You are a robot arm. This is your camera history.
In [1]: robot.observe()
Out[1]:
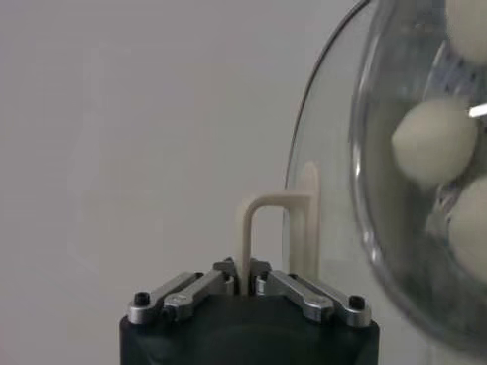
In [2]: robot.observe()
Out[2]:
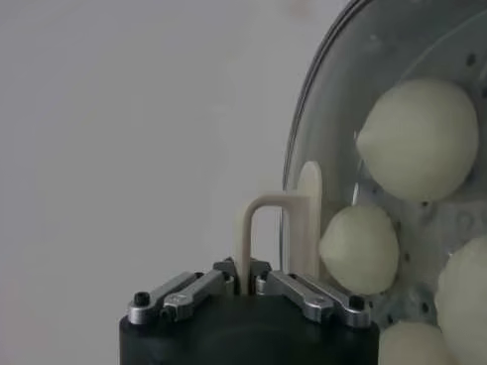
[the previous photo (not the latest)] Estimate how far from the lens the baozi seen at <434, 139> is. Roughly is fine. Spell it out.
Two hundred fifty-two millimetres

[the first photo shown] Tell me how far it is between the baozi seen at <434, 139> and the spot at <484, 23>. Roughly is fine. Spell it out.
Eighty millimetres

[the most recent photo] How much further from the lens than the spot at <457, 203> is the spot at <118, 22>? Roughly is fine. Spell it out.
Two hundred eighty-two millimetres

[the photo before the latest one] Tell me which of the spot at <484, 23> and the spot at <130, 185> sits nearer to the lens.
The spot at <484, 23>

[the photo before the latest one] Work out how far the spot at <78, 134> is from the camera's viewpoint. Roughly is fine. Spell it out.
Five hundred eight millimetres

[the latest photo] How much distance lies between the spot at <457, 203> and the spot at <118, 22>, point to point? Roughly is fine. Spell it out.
Four hundred ninety-five millimetres

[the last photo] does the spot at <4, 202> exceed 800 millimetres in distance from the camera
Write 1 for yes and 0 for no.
0

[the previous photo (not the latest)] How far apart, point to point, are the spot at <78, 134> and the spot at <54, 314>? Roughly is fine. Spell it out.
Two hundred eighty-two millimetres

